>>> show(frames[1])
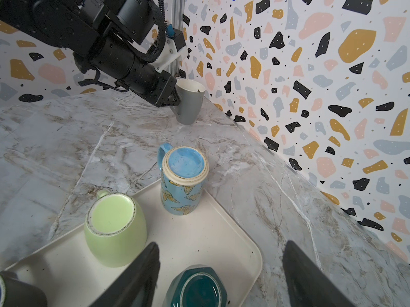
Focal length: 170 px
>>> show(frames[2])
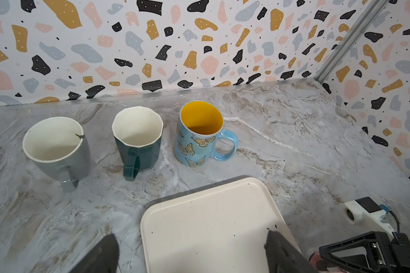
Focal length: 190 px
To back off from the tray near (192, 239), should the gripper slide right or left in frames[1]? Right.
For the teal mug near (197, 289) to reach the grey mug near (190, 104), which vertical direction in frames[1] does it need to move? Up.
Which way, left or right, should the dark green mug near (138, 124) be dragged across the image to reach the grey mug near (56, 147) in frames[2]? Left.
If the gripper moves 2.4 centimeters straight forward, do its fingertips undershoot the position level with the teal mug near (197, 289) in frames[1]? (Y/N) Y.
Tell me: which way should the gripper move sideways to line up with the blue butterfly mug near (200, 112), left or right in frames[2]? Right.
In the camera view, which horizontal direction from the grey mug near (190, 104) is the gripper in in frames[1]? Right.
